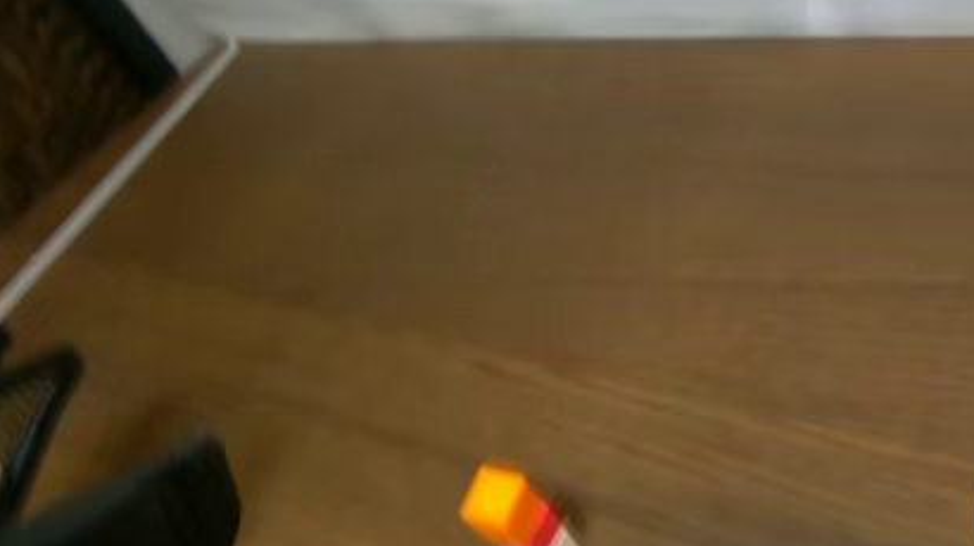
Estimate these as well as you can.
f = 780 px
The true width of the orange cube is 3.8cm.
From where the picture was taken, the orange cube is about 37.5cm away.
